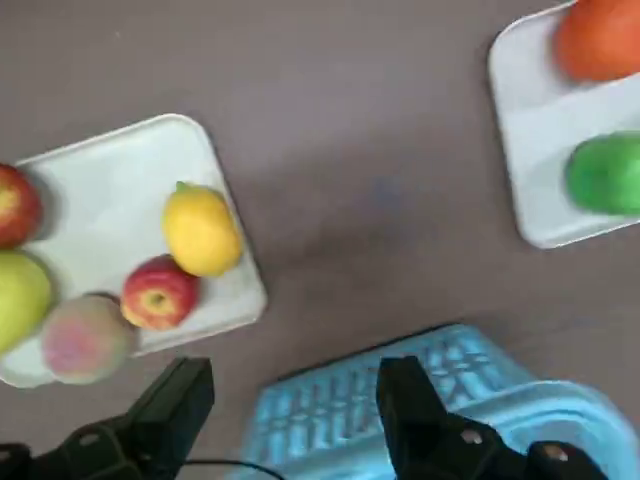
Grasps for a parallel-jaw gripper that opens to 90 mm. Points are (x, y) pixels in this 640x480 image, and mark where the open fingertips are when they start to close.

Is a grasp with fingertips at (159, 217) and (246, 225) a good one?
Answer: Yes

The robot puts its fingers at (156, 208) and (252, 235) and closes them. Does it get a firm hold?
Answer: Yes

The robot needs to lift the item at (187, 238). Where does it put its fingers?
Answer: [[177, 267], [203, 177]]

